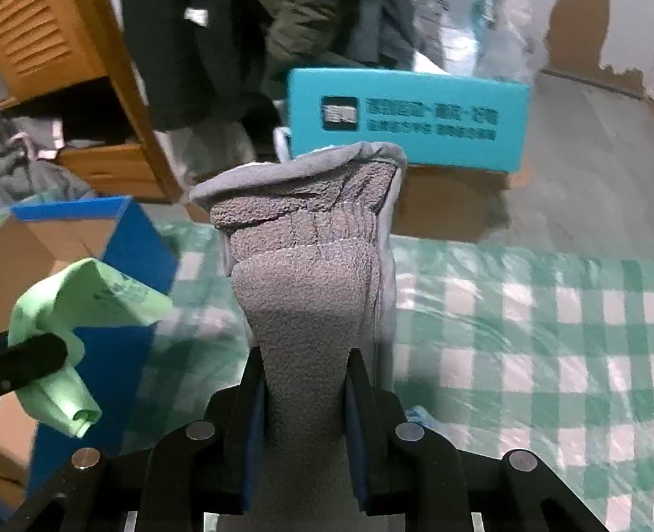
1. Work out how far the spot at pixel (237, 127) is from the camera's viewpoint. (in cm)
84.5cm
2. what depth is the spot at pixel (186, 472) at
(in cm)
6.0cm
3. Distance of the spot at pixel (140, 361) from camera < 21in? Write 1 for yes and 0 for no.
1
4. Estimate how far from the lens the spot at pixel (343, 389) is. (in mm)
103mm
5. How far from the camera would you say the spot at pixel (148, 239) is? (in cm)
33.9cm
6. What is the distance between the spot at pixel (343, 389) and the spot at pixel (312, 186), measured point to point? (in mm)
61mm
